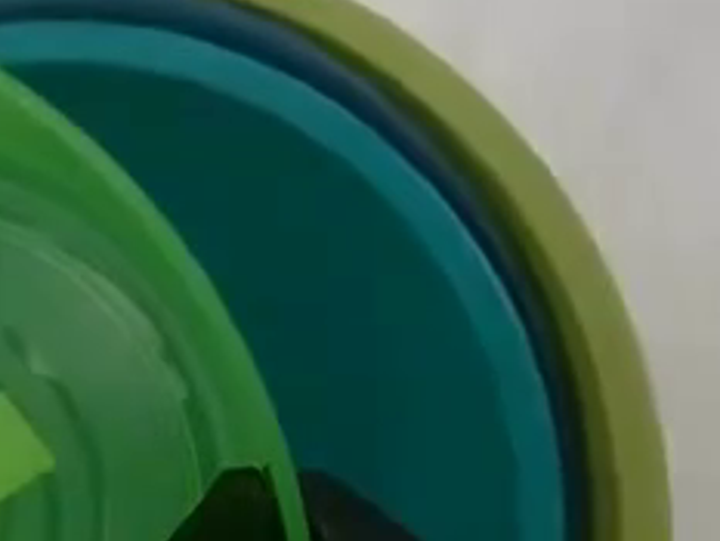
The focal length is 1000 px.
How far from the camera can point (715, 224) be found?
0.784ft

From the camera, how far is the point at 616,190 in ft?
0.792

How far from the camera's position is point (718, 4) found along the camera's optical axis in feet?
0.844

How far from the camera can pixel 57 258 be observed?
123 mm

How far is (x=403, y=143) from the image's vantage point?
0.160 m

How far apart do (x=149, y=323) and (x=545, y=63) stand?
15.6 cm

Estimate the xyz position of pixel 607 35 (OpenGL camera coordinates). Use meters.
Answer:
(0.056, 0.055, -0.254)

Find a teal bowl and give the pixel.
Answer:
(427, 310)

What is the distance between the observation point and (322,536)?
8.7 cm

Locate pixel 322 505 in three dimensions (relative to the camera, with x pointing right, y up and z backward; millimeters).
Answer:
(-4, -22, -94)

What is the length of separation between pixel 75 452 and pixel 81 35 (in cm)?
6.8

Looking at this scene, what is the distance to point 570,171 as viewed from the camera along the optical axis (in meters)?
0.243

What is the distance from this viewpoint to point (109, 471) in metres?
0.123
